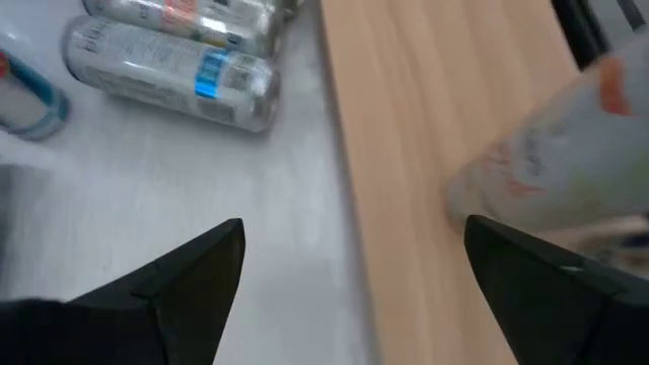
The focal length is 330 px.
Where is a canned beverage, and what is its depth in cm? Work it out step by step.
Position in the image: (208, 81)
Edges: (160, 105), (178, 38)
Apparent size = √((178 − 160)² + (105 − 38)²) = 69 px
True size ≈ 5.3 cm
Distance = focal length × true size ÷ apparent size = 330 × 5.3 ÷ 69 = 25.3 cm
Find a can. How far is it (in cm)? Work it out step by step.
Position in the image: (560, 177)
Edges: (537, 110), (621, 215)
Apparent size = √((621 − 537)² + (215 − 110)²) = 134 px
True size ≈ 5.1 cm
Distance = focal length × true size ÷ apparent size = 330 × 5.1 ÷ 134 = 12.6 cm
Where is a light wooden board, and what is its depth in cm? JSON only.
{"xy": [447, 65], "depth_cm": 26.0}
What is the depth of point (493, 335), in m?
0.205
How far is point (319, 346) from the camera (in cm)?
24.1
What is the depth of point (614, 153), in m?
0.104
